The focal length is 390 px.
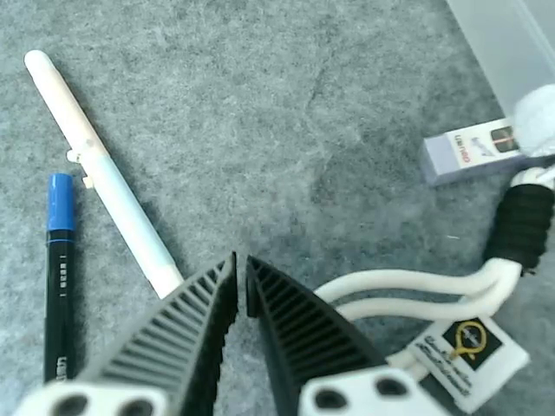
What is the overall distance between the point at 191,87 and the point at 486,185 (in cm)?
14.3

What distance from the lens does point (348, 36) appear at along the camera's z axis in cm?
19.1

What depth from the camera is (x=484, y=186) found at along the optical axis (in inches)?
6.56

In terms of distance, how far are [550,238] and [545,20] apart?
0.09 metres

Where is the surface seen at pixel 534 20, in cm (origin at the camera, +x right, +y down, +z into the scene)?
(10.1, -7.5, 15.3)

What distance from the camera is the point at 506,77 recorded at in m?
0.16

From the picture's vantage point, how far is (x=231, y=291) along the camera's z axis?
0.12m

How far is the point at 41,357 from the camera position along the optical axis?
171 millimetres

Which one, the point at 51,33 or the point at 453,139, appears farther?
the point at 51,33

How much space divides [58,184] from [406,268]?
0.16 metres

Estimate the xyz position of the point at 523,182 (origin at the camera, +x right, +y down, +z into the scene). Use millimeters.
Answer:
(94, -11, 149)

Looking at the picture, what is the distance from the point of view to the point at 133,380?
7.9 centimetres

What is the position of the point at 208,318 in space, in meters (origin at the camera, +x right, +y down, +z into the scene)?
(-0.017, 0.027, 0.098)

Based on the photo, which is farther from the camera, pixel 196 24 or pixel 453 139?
pixel 196 24

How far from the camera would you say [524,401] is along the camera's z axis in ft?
0.47

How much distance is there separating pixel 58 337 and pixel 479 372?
16.3 centimetres

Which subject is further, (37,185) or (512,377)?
(37,185)

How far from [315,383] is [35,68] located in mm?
202

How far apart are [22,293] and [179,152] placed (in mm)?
95

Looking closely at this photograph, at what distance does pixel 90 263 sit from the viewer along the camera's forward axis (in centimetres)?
17.8

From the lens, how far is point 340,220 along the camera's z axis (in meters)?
0.17
